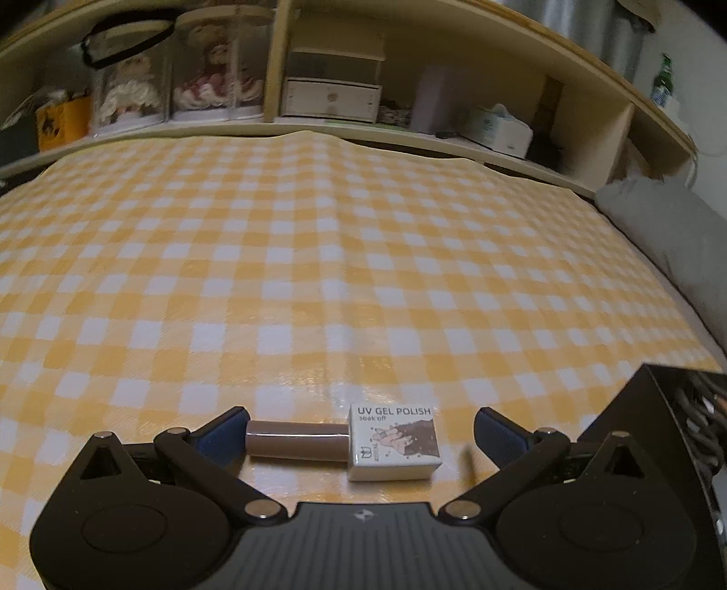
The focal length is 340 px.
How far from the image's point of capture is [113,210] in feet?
0.780

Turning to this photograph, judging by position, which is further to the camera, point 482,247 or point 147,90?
point 147,90

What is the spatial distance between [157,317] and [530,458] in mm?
195

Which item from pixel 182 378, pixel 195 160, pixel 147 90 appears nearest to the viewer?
pixel 182 378

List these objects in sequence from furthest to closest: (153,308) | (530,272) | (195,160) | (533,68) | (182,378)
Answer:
(533,68)
(195,160)
(530,272)
(153,308)
(182,378)

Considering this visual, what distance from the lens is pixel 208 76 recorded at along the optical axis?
404mm

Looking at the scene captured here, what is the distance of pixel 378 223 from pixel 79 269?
0.254 meters

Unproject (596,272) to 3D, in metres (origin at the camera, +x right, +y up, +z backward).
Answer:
(0.270, 0.067, -0.323)

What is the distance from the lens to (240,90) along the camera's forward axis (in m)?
0.424

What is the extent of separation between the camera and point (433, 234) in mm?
300

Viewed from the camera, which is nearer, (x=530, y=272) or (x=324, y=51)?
(x=530, y=272)

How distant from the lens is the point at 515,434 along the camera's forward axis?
104 mm

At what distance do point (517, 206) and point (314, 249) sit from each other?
0.299 meters

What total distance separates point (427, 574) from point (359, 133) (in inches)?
20.82

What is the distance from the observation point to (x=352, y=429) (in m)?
0.131

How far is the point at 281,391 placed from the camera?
162 millimetres

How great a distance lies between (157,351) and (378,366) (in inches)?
4.82

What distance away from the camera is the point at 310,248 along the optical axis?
0.245 metres

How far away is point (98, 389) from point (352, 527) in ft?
0.506

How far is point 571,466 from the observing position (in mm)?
80

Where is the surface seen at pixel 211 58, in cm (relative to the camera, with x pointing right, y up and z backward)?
(-26.3, 46.7, -39.7)

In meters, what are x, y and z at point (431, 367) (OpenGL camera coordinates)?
(0.039, -0.022, -0.191)

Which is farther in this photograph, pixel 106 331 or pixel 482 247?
pixel 482 247
